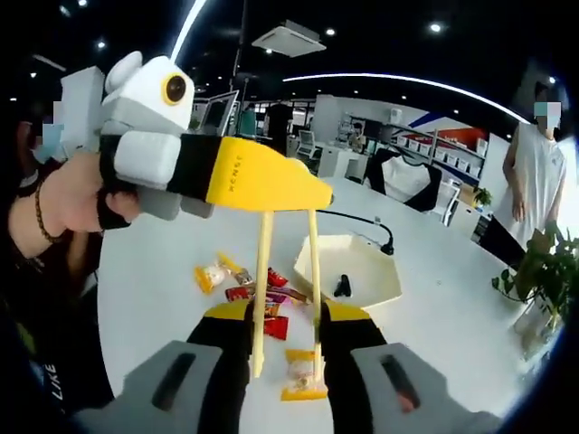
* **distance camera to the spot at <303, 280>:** 11.3 in.
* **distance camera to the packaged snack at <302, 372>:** 6.6 in.
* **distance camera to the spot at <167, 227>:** 15.2 in.
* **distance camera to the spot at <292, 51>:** 97.4 in.
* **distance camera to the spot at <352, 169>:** 141.9 in.
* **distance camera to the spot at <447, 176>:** 125.1 in.
